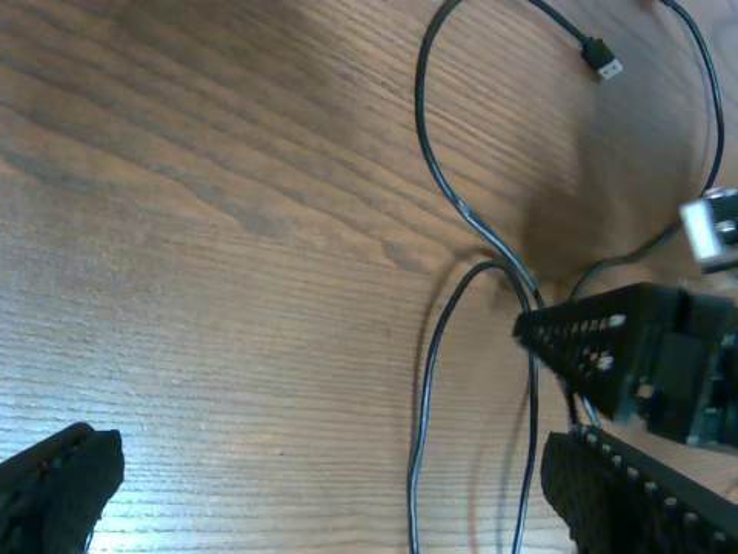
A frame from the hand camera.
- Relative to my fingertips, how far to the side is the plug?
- right 18.0 cm
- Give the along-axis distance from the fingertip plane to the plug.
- roughly 30.2 cm
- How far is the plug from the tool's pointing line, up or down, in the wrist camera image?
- up 6.0 cm
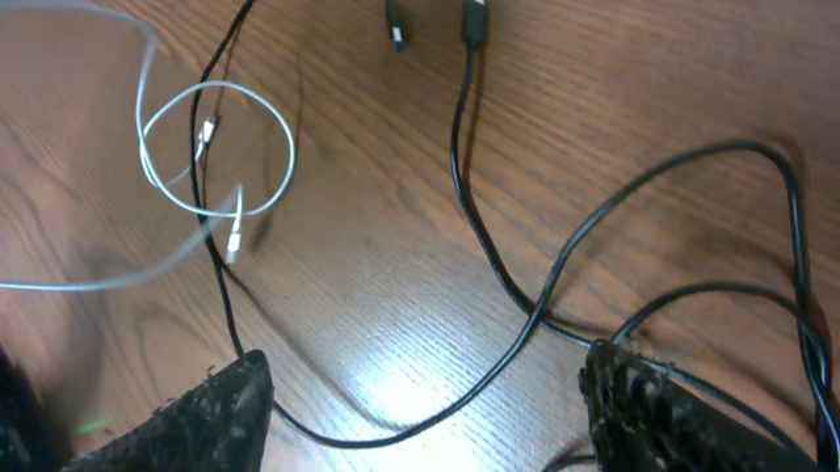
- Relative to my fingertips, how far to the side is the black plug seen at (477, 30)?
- right 3.8 cm
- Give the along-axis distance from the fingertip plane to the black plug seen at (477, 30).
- roughly 23.7 cm
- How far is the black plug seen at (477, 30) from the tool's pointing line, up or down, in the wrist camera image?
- up 7.7 cm
